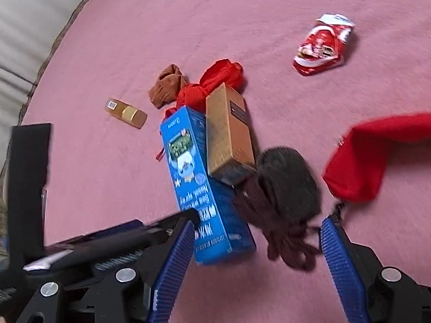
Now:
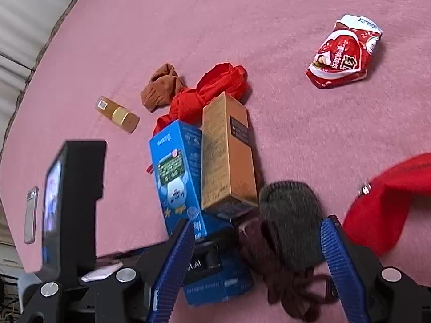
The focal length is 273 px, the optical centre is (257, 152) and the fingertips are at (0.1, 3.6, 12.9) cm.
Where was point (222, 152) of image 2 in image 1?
[224, 127]
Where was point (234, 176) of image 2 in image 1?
[235, 144]
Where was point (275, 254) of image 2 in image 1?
[272, 204]
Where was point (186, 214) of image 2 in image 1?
[194, 181]
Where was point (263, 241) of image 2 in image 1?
[260, 192]
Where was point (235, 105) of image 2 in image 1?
[234, 93]
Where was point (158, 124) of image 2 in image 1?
[166, 114]
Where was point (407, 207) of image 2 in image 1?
[383, 163]
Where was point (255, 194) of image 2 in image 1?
[253, 161]
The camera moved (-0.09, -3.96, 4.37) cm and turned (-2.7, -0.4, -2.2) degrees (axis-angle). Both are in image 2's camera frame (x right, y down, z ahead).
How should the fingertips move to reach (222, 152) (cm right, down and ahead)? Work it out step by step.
Same point in image 1: (224, 127)
Lens distortion: small
Without the rotation = (224, 127) rotated by (2.7, 0.4, 2.2) degrees = (227, 113)
Parallax in y = 113 - 152 = -39 px
Pixels from centre = 113 - 152 = -39 px
Depth = (focal length · move down - pixels from centre · move ahead) / parallax = (273 · (-3.96) - (-39) · 4.37) / (-39) = (-1081.08 - (-170.43)) / (-39) = -910.65 / (-39) = 23.3 cm
Right of the camera = (x - centre x) · depth / focal length = (222 - 257) · 23.3 / 273 = -3.0 cm
Down from the camera = (y - centre y) · depth / focal length = (152 - 152) · 23.3 / 273 = 0.0 cm
From the fingertips = (right, down, depth) - fingertips = (-3.0, 0.0, 23.3) - (0.1, 3.6, 12.9) = (-3.1, -3.6, 10.4) cm
Between the fingers? no
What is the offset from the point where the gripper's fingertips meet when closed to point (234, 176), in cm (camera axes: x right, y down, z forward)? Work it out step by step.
Same point in image 1: (235, 144)
Lens distortion: small
Without the rotation = (235, 144) rotated by (2.7, 0.4, 2.2) degrees = (237, 130)
Parallax in y = 130 - 176 = -46 px
Pixels from centre = 130 - 152 = -22 px
Depth = (focal length · move down - pixels from centre · move ahead) / parallax = (273 · (-3.96) - (-22) · 4.37) / (-46) = (-1081.08 - (-96.14)) / (-46) = -984.94 / (-46) = 21.4 cm
Right of the camera = (x - centre x) · depth / focal length = (234 - 257) · 21.4 / 273 = -1.8 cm
Down from the camera = (y - centre y) · depth / focal length = (176 - 152) · 21.4 / 273 = 1.9 cm
From the fingertips = (right, down, depth) - fingertips = (-1.8, 1.9, 21.4) - (0.1, 3.6, 12.9) = (-1.9, -1.7, 8.5) cm
Between the fingers? no
